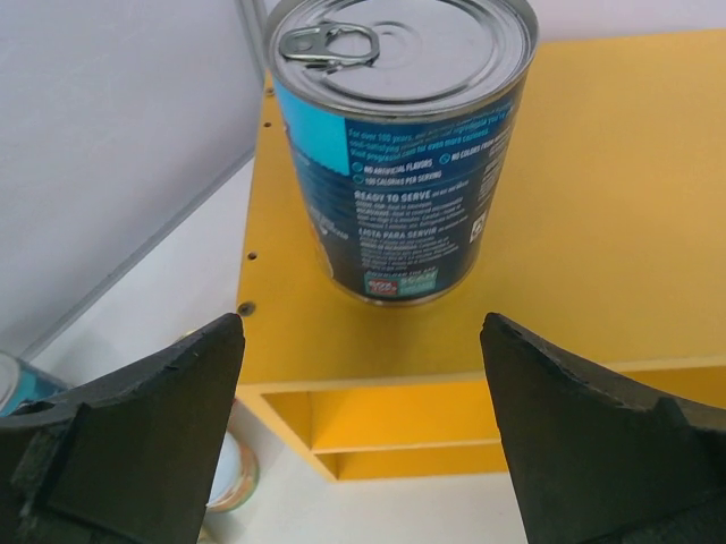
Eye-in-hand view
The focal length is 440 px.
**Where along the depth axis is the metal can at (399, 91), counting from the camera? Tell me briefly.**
I'd estimate 12.5 cm.

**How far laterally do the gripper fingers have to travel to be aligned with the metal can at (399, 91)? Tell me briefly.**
About 1.2 cm to the right.

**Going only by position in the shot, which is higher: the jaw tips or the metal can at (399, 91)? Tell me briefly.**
The metal can at (399, 91) is higher in the shot.

